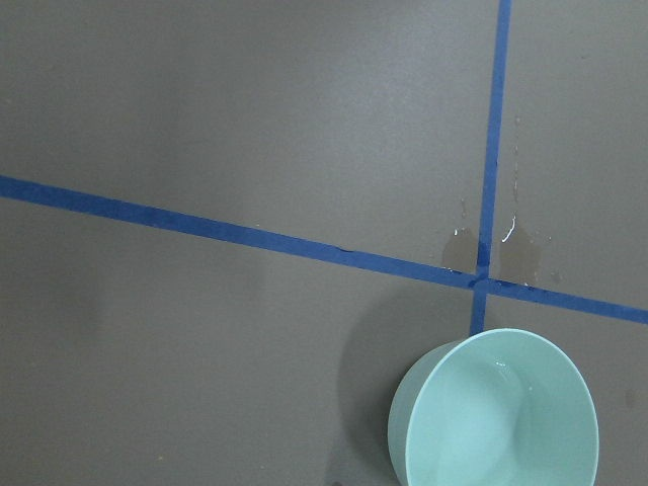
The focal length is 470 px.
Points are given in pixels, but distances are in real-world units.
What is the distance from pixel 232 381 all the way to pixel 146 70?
0.173m

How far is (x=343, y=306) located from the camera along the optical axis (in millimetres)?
272

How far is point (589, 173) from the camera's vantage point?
13.35 inches

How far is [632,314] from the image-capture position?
337 millimetres

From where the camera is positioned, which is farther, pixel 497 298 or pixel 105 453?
pixel 497 298

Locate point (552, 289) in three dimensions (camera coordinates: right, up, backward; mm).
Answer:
(155, -30, -318)

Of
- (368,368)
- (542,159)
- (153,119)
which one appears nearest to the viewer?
(153,119)

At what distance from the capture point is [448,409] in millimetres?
280

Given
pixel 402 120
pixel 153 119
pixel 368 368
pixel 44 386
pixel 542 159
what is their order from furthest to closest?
pixel 542 159 → pixel 402 120 → pixel 368 368 → pixel 153 119 → pixel 44 386

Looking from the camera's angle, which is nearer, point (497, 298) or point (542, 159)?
point (497, 298)

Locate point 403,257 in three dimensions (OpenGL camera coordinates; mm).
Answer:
(49, -8, -287)

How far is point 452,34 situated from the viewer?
316 millimetres

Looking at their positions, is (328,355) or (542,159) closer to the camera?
(328,355)

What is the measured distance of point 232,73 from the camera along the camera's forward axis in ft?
0.877

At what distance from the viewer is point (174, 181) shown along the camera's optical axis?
25.1 cm

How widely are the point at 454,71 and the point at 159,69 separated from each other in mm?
187

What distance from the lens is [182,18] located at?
0.262 meters

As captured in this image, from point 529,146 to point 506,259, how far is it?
8.2 centimetres

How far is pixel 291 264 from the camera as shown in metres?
0.266

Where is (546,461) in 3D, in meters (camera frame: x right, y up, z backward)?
(0.130, -0.127, -0.274)

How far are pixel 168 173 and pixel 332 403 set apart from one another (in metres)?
0.155

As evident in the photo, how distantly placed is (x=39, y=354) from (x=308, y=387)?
0.442 ft

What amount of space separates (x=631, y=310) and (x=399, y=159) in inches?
8.10
